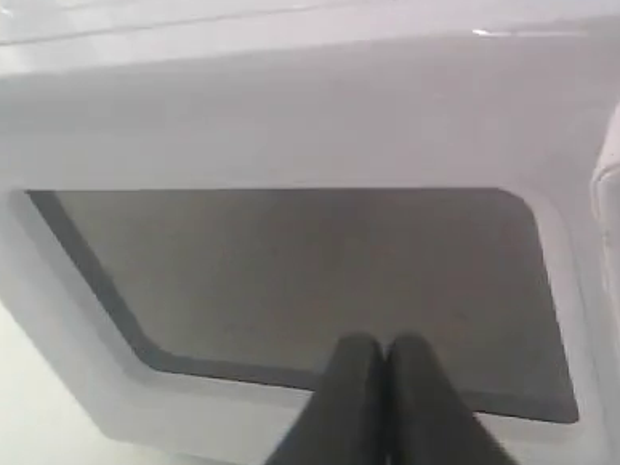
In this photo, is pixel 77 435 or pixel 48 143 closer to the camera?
pixel 48 143

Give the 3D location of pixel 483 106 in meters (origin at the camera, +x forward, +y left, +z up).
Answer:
(0.209, -0.047, 0.034)

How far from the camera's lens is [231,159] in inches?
10.50

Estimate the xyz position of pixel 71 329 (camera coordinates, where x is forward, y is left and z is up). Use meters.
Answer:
(0.410, 0.119, -0.048)

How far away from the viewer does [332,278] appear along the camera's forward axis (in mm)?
314

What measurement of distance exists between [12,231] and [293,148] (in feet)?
0.571

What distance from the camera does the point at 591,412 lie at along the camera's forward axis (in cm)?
28.0

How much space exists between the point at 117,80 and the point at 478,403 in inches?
7.50

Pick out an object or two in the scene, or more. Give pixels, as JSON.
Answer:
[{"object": "door window", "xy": [308, 286]}]

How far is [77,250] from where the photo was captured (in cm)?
38.3

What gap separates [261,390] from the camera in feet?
1.287

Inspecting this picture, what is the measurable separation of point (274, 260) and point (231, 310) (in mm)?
52

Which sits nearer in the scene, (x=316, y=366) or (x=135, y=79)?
(x=135, y=79)

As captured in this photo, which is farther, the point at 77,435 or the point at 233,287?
the point at 77,435

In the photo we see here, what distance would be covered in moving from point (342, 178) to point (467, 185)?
0.133 feet

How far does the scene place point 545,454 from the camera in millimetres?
319

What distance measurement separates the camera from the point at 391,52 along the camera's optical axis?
21.3cm

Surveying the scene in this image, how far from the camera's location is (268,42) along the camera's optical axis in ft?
0.779
